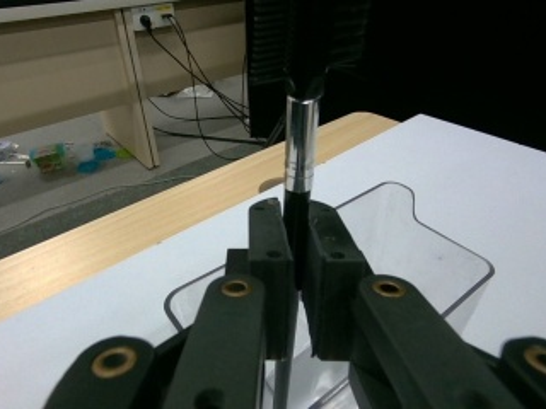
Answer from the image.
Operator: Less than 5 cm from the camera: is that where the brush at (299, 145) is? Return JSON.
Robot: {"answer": false}
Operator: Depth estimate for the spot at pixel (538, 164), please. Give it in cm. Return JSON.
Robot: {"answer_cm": 40.7}
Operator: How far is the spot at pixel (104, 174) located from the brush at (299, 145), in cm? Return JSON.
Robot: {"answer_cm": 189.5}
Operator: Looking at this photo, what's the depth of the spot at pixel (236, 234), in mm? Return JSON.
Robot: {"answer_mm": 318}
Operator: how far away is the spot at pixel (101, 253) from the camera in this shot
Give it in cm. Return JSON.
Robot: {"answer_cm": 33.1}
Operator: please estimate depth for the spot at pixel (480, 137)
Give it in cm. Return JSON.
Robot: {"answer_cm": 46.1}
